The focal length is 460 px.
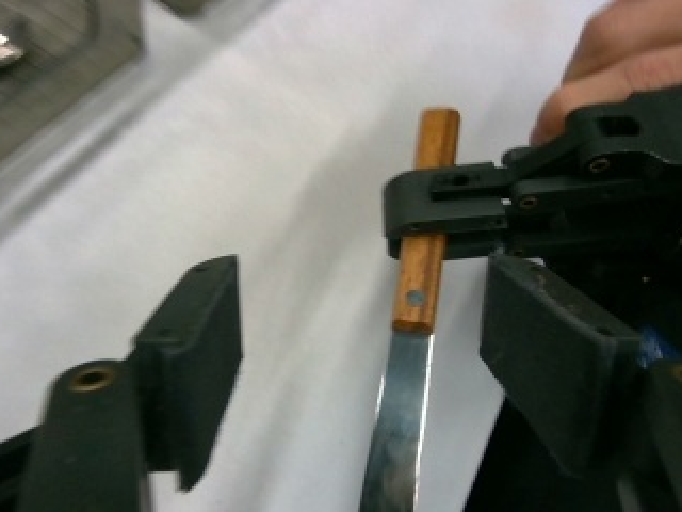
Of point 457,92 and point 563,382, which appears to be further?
point 457,92

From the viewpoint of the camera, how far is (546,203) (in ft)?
0.484

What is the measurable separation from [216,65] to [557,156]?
0.184m

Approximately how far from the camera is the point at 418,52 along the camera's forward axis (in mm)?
295

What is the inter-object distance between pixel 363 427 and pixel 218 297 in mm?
128

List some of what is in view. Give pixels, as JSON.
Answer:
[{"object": "blade", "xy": [401, 427]}]

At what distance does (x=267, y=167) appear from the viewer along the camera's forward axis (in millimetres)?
229

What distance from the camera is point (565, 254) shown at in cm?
16.6

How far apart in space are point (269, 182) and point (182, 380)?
16.7cm

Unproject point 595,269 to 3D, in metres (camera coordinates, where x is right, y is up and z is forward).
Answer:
(0.093, -0.005, 0.171)

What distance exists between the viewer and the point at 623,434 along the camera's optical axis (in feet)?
0.231

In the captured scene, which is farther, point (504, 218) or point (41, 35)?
point (41, 35)

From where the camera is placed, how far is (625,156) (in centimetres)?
13.1

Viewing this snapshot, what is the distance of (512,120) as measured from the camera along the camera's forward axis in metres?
0.294

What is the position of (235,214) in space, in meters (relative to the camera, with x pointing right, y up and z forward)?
(-0.049, 0.019, 0.214)

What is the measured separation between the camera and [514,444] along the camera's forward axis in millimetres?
206

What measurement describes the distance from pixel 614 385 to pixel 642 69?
0.117 m

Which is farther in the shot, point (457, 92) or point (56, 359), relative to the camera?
point (457, 92)
